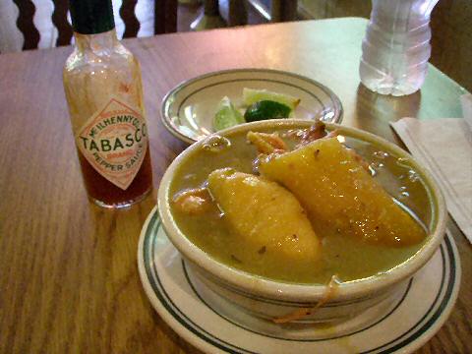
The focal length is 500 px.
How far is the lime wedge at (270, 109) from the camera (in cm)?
39.2
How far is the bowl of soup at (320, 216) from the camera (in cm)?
22.1
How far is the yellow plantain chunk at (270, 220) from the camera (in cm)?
22.0
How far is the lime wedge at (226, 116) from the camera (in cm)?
40.1
